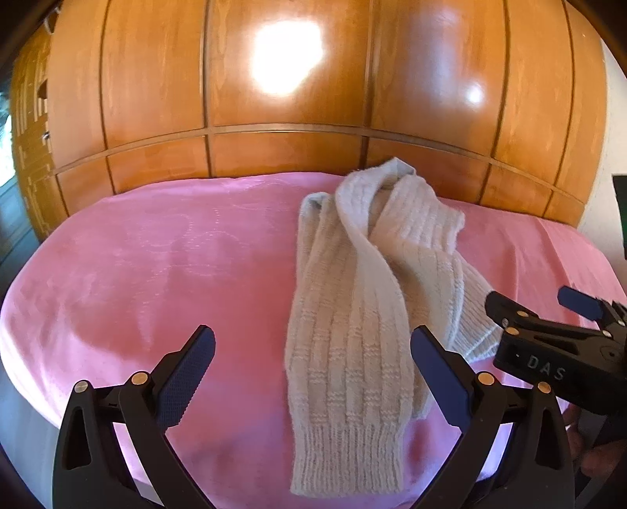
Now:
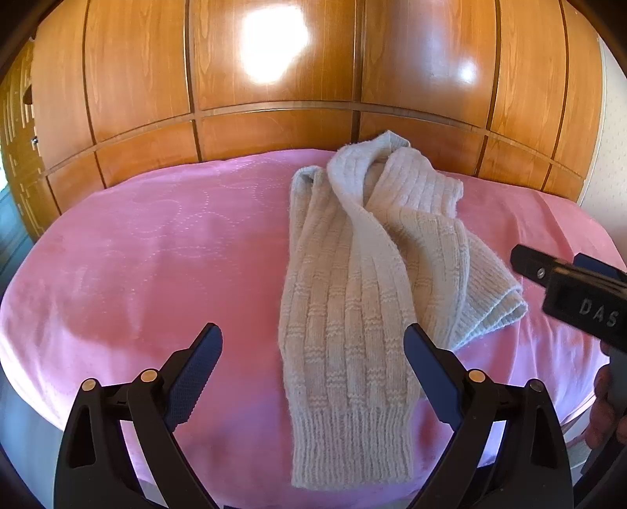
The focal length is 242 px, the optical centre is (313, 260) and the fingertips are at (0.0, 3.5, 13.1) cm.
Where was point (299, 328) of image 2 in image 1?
[304, 351]
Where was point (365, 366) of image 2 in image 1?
[363, 388]
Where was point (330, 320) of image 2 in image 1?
[333, 345]
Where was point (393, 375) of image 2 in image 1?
[387, 397]
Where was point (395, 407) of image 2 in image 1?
[388, 425]
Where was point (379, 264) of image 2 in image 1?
[380, 295]
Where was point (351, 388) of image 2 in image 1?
[349, 407]
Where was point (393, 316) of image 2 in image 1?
[390, 344]
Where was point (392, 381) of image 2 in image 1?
[386, 402]
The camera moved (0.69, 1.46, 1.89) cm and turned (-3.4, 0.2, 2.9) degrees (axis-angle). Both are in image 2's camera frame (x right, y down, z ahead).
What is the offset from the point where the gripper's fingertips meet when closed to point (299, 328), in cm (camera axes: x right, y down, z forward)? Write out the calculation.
Same point in image 1: (304, 351)
Lens distortion: small
Without the rotation = (304, 351) rotated by (3.4, -0.2, -2.9) degrees = (308, 335)
Parallax in x = 308 − 299 = 9 px, too small to triangulate
Depth by eye ≈ 19.5 cm
Right of the camera ≈ -1.2 cm
Down from the camera ≈ 5.7 cm
From the fingertips = (right, down, depth) − fingertips = (-1.2, 5.7, 19.5) − (0.0, 3.5, 13.1) = (-1.2, 2.2, 6.4) cm
If I closed now, would that point be between the fingertips? no
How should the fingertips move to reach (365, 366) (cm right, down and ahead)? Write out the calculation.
Same point in image 1: (363, 388)
Lens distortion: too large to triangulate
Depth by eye ≈ 16.9 cm
Right of the camera ≈ 4.0 cm
Down from the camera ≈ 8.1 cm
From the fingertips = (right, down, depth) − fingertips = (4.0, 8.1, 16.9) − (0.0, 3.5, 13.1) = (4.0, 4.6, 3.8) cm
If I closed now, would that point be between the fingertips? no
